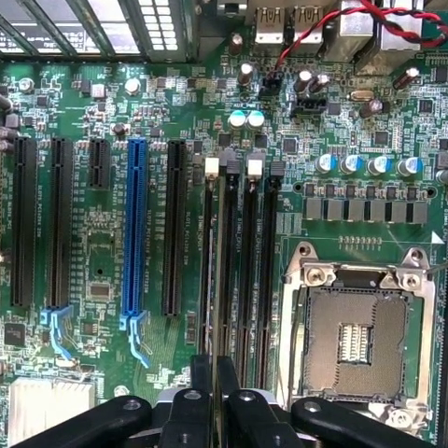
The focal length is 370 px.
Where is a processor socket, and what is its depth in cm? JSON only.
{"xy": [357, 341], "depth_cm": 18.9}
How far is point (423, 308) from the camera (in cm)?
18.6
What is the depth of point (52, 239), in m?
0.194
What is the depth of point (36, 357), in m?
0.203
